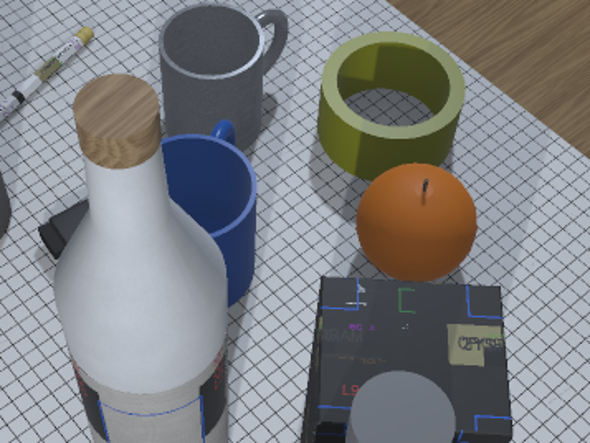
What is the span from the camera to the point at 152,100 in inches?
14.63

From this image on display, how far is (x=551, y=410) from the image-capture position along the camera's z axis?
0.642m

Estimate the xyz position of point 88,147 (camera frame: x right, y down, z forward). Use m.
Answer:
(-0.072, -0.026, 0.370)

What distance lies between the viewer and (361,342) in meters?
0.442

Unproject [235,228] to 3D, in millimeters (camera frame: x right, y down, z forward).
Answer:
(-34, 4, 605)

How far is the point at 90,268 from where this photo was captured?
1.397 feet

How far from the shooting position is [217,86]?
67.7 cm

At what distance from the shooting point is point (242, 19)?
2.326 ft

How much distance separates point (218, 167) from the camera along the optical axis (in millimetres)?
657

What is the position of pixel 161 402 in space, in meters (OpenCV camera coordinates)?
(-0.061, 0.082, 0.481)

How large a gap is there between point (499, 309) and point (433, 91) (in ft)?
1.079

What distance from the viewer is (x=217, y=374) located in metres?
0.501

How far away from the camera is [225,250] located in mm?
615
